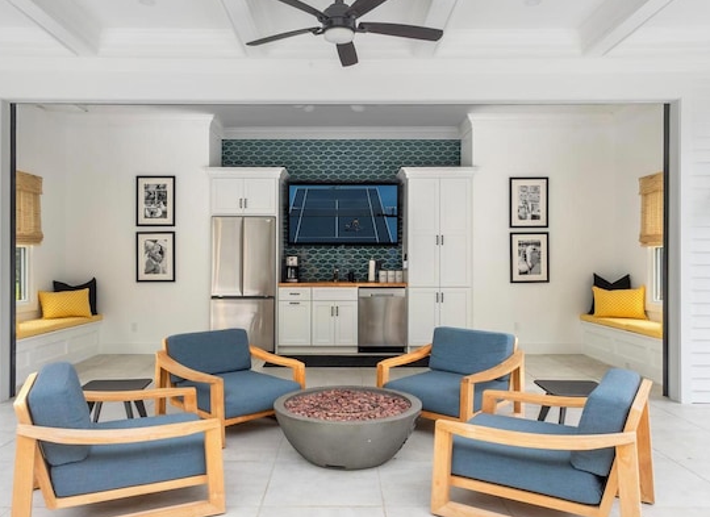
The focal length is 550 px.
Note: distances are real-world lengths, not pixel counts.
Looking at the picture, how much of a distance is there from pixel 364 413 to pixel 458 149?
5377mm

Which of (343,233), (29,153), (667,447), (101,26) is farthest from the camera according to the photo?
(343,233)

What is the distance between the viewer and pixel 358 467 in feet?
10.0

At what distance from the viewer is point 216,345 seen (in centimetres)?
407

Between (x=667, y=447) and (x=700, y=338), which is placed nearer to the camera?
(x=667, y=447)

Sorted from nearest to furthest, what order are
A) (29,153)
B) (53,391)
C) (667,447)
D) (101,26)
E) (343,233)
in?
(53,391)
(667,447)
(101,26)
(29,153)
(343,233)

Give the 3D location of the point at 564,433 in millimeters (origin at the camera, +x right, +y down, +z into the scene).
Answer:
(992, 829, 2628)

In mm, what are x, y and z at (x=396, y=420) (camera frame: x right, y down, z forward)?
(223, 876, 2976)

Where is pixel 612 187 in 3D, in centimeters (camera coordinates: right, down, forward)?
(333, -92, 728)

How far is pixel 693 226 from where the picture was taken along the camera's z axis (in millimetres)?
4736

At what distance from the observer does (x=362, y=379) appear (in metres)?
5.69

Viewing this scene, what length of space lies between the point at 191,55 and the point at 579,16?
124 inches

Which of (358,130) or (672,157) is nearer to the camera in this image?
(672,157)

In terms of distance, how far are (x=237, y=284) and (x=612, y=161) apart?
5.09 meters

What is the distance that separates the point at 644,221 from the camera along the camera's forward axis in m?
6.54

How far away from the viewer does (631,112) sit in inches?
267

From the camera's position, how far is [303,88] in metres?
4.78

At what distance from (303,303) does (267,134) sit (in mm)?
2423

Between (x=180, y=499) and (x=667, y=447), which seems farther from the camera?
(x=667, y=447)

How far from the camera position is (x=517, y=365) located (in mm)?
3834

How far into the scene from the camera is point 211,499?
2.54 meters

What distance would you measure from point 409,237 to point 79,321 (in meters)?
4.13

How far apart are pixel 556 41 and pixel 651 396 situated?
125 inches
